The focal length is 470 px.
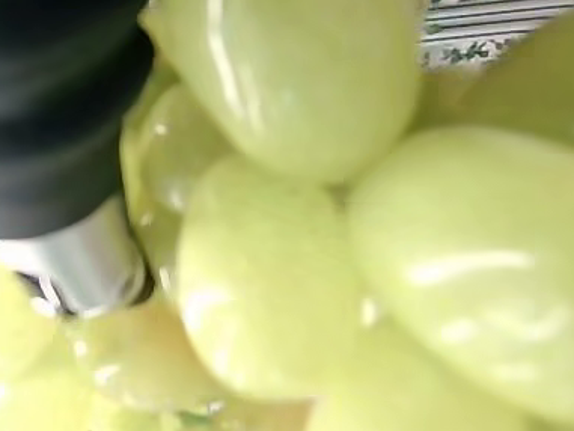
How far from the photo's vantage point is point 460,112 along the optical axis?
0.208 ft

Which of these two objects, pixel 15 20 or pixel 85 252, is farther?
pixel 85 252

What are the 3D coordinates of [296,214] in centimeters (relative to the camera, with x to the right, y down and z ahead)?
(0.1, 0.0, 6.3)

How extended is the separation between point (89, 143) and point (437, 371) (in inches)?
2.03

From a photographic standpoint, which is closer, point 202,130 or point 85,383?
point 202,130

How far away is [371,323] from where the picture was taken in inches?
2.56

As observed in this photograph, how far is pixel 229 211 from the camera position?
0.063 meters

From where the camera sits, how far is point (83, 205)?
0.218 ft

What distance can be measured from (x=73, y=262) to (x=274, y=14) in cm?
5.1

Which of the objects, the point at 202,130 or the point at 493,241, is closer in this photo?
the point at 493,241

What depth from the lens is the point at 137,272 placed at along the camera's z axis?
0.086 meters

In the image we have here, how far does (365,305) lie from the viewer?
6.4 cm

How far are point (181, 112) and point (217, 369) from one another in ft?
0.133

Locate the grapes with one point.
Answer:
[366, 225]

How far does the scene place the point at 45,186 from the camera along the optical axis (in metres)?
0.059

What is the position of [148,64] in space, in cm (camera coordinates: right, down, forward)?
(-1.9, -2.1, 6.2)

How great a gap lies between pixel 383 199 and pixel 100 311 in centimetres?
5.4

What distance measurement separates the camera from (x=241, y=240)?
0.206 ft
